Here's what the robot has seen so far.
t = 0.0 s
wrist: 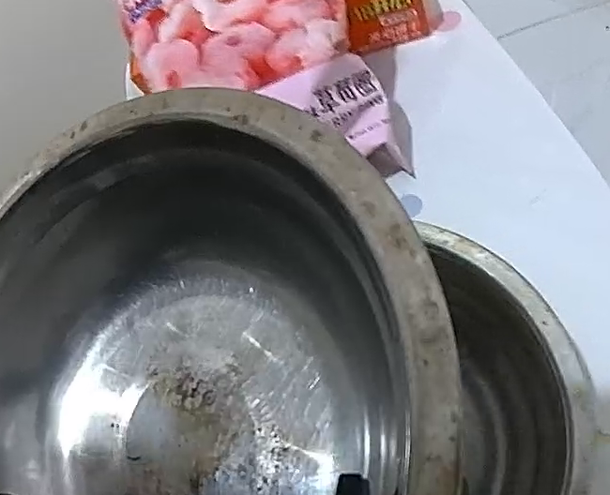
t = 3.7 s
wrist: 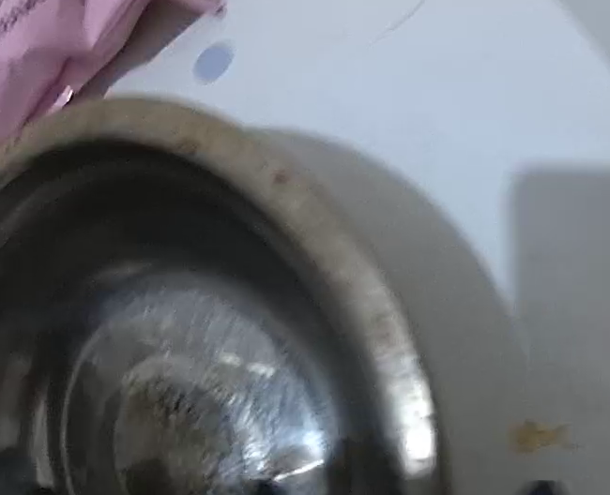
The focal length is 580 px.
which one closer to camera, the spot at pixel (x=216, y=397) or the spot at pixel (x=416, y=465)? The spot at pixel (x=416, y=465)
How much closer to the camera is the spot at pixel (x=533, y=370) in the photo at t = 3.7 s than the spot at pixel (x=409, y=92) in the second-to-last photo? 20.4 centimeters
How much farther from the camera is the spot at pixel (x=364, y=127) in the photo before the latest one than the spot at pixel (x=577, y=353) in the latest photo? 15.8 centimeters
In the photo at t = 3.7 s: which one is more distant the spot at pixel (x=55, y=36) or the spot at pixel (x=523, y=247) The spot at pixel (x=55, y=36)
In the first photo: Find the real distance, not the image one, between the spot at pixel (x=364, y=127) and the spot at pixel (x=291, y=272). Around 15.0 centimeters
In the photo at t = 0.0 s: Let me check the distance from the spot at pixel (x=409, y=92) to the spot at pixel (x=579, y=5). Around 121.0 centimeters
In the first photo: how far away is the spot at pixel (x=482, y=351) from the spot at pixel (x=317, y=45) Around 16.0 centimeters
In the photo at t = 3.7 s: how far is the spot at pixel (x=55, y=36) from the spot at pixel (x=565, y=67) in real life Around 15.4 centimeters
